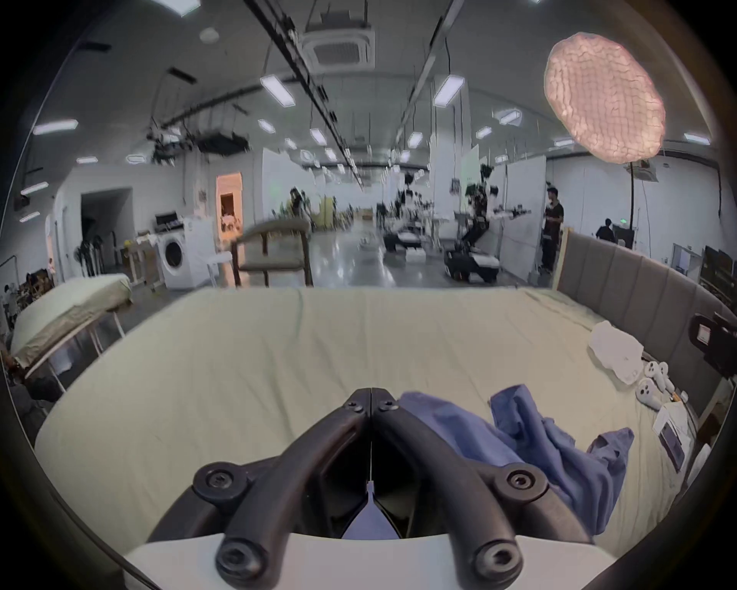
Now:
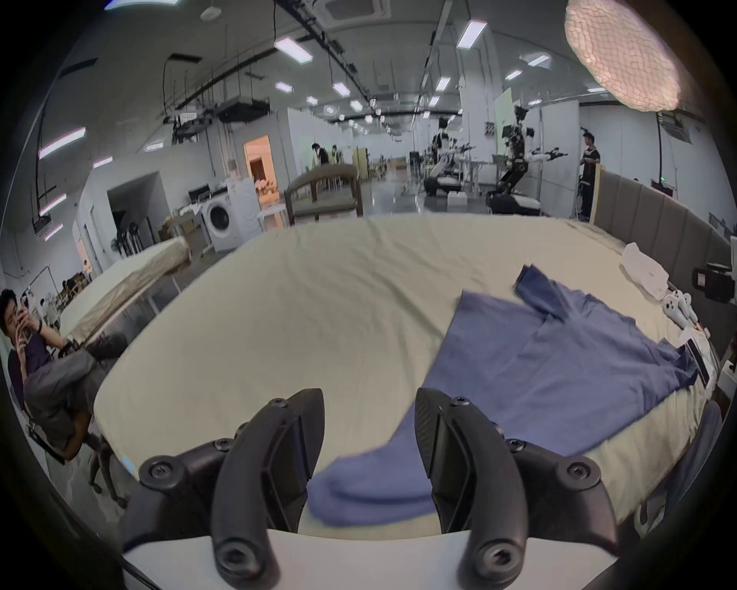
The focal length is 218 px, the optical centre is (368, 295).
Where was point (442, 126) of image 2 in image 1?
[407, 182]
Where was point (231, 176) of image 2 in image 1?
[199, 208]
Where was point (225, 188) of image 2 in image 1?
[181, 225]
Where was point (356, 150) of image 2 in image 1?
[323, 198]
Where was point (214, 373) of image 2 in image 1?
[115, 467]
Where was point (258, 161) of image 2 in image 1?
[229, 196]
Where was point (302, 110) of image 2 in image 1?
[279, 152]
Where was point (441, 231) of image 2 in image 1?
[373, 317]
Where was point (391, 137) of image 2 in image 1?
[361, 188]
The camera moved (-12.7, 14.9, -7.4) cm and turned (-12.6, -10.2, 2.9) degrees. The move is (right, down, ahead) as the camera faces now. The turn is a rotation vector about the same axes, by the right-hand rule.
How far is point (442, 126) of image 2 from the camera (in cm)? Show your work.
Same point in image 1: (407, 182)
Lens distortion: too large to triangulate
Depth by eye ≈ 303.8 cm
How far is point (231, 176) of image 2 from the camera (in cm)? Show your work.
Same point in image 1: (199, 208)
Lens distortion: too large to triangulate
Depth by eye ≈ 572.2 cm
